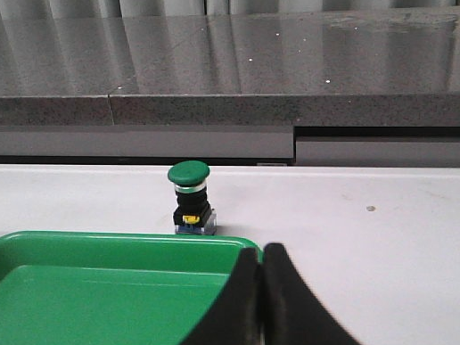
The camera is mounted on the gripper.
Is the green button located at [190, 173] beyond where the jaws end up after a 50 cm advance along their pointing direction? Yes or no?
No

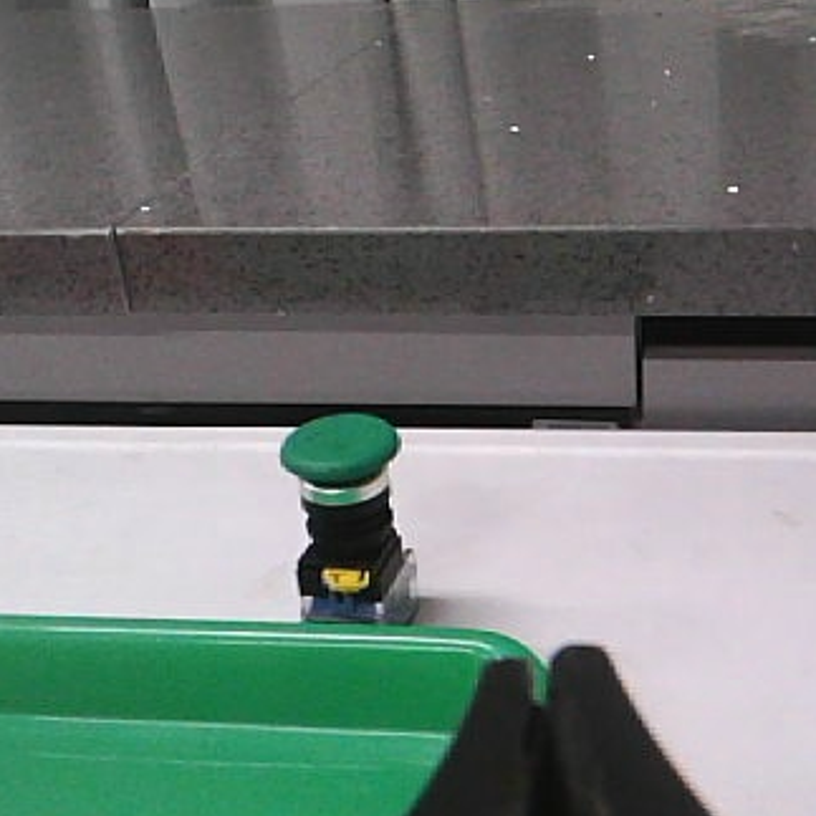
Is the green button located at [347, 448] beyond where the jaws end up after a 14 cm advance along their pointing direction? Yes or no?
Yes

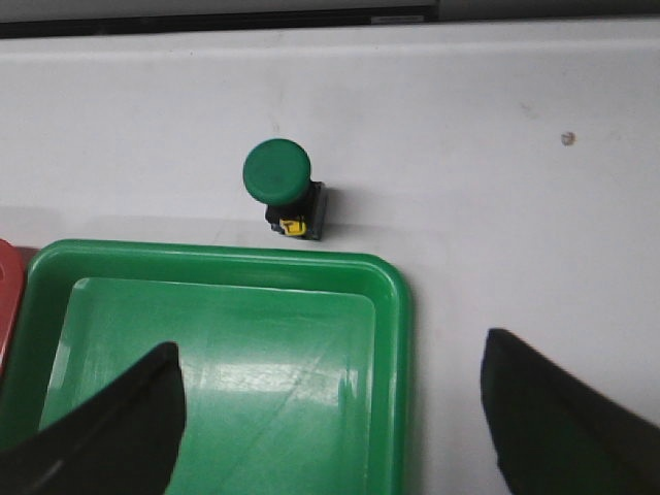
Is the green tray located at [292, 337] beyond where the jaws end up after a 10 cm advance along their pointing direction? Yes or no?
Yes

